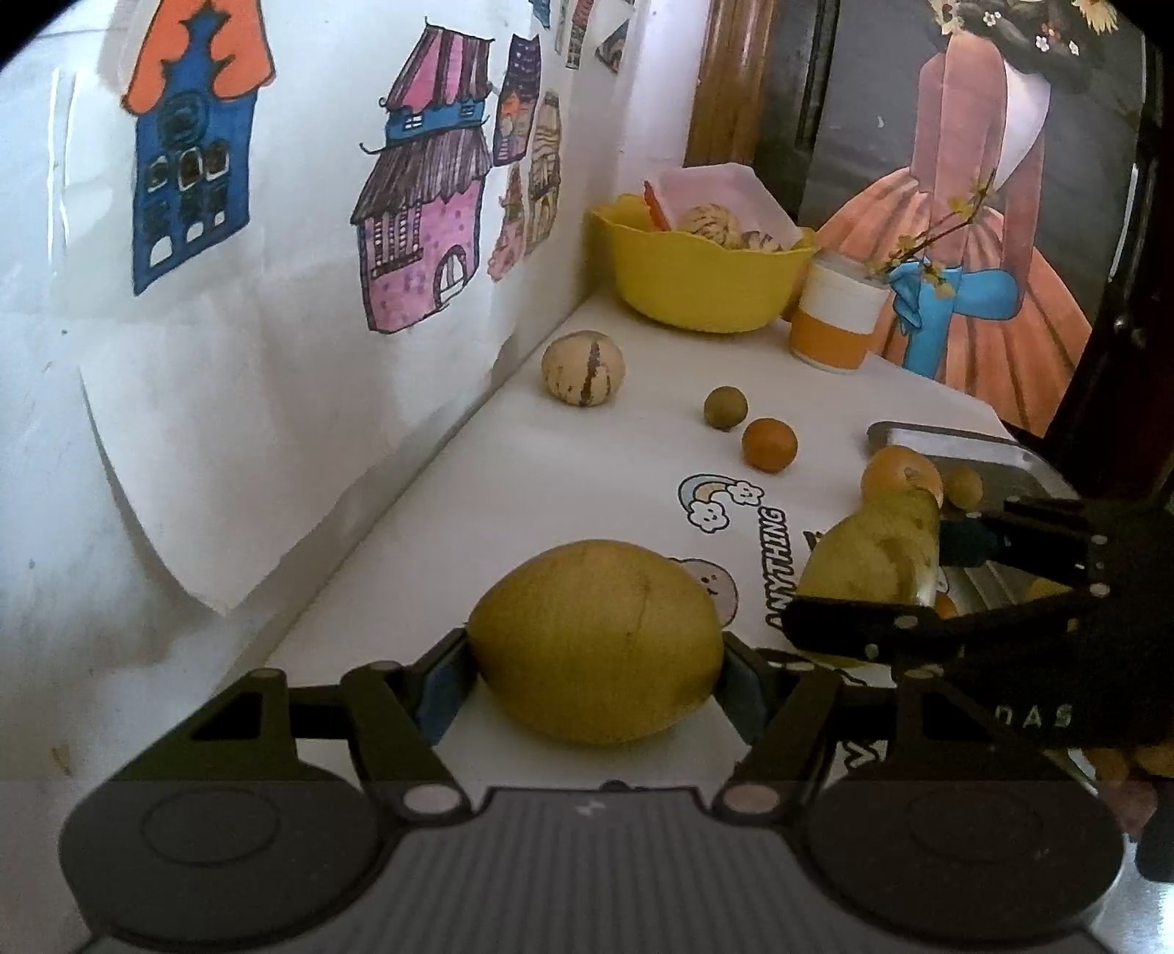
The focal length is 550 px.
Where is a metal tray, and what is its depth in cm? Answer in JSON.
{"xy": [1009, 468], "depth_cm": 35.1}
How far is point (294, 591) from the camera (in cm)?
16.4
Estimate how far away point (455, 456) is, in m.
0.257
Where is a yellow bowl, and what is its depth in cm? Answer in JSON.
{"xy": [679, 279], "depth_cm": 41.3}
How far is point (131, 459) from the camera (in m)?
0.084
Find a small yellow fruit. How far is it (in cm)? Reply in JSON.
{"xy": [727, 409], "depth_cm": 31.7}
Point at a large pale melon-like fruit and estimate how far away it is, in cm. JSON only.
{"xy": [596, 643], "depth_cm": 12.1}
